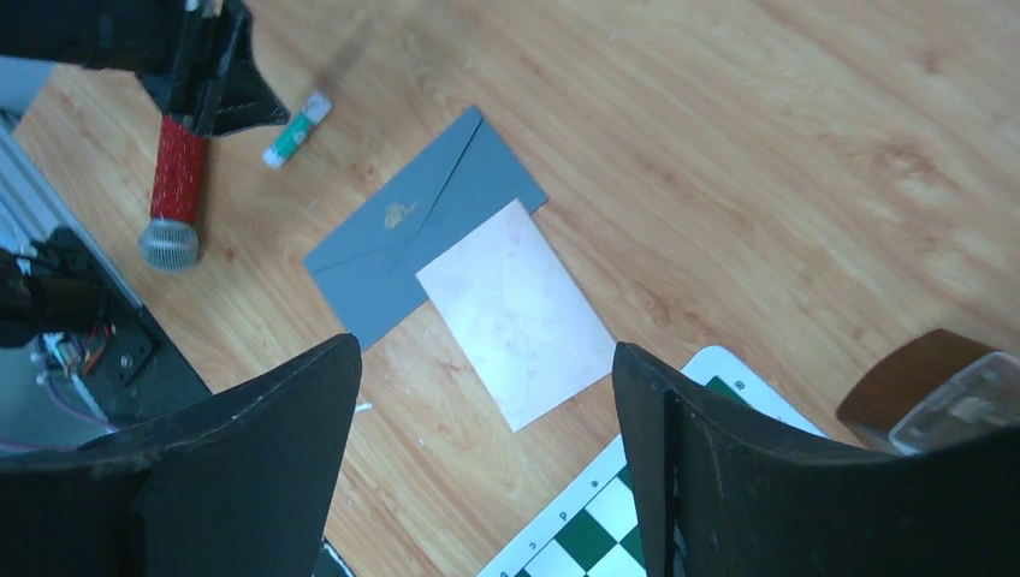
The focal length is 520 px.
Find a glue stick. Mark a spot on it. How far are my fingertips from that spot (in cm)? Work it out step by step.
Where the fingertips would meet: pixel (484, 348), depth ≈ 14.9 cm
Glue stick: pixel (316, 107), depth ≈ 48.3 cm
Forward = object depth - fingertip depth = 48.3 - 14.9 = 33.4 cm
Right of the fingertips ≈ -17.0 cm
Down from the fingertips ≈ -18.5 cm
Distance = √(forward² + right² + down²) = √(33.4² + (-17.0)² + (-18.5)²) = 41.8 cm
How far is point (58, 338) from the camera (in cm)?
58.2
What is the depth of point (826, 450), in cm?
6.7
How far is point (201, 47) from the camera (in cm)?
33.2
